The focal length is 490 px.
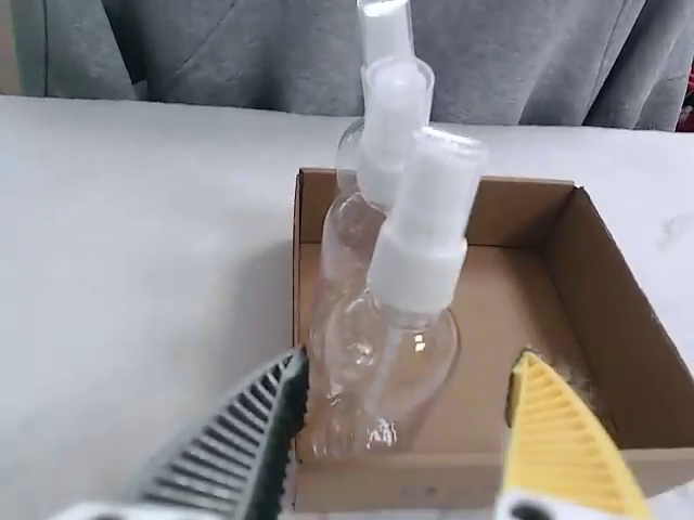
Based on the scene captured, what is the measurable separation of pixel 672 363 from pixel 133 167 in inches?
13.92

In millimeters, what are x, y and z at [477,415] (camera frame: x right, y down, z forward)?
(67, 80, 256)

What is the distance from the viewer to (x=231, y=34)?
15.59 inches

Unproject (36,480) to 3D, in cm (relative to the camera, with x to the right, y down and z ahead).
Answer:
(-13.1, 9.2, 20.4)

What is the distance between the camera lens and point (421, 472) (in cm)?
18.5

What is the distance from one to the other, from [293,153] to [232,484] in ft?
1.079

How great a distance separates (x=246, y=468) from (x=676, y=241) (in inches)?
15.11

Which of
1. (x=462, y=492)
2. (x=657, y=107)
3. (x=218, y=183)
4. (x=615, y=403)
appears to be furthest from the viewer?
(x=657, y=107)

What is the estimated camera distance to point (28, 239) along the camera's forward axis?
0.300 m

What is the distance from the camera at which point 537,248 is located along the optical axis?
33.9cm

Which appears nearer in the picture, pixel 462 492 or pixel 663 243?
pixel 462 492

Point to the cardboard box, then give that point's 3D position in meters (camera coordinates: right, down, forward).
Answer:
[607, 315], at (0.145, 0.030, 0.275)

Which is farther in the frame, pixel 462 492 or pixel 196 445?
pixel 462 492

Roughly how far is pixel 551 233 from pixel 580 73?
0.676 ft

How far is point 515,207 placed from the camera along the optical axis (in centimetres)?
31.4

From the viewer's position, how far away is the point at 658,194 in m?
0.402

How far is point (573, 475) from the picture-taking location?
0.264 feet

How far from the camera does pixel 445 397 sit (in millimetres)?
261
